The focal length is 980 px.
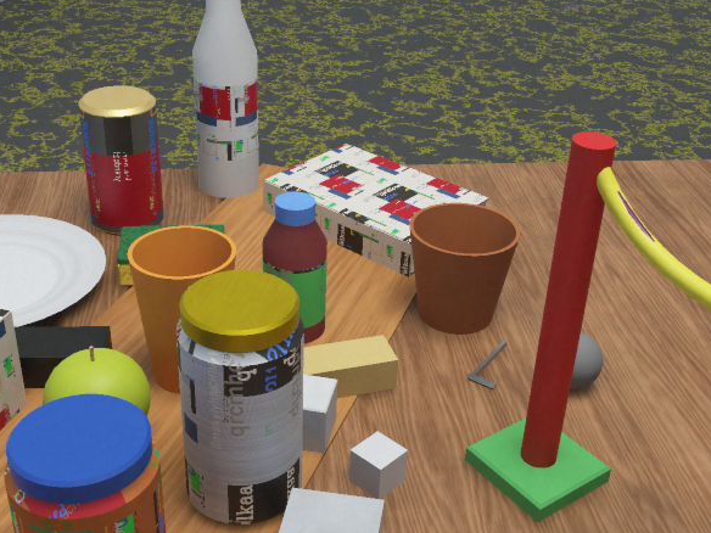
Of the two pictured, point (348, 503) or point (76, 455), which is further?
point (348, 503)

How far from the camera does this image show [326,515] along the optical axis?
56.8 cm

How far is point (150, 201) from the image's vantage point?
89.4 centimetres

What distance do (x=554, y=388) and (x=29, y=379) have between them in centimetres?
36.5

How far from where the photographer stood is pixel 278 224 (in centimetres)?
72.5

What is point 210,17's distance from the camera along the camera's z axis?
89.4cm

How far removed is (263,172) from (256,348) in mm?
514

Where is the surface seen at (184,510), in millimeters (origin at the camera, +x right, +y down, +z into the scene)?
(-105, 150, 607)

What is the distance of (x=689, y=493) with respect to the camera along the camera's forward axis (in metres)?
0.639

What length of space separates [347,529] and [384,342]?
7.52 inches

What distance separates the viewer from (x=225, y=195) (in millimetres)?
968

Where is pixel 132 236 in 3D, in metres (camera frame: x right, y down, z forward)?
(-0.190, -0.025, 0.841)

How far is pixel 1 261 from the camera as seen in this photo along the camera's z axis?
0.848 metres

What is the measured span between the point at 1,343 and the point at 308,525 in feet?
0.787

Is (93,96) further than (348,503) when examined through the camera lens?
Yes

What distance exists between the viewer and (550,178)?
1.045 m
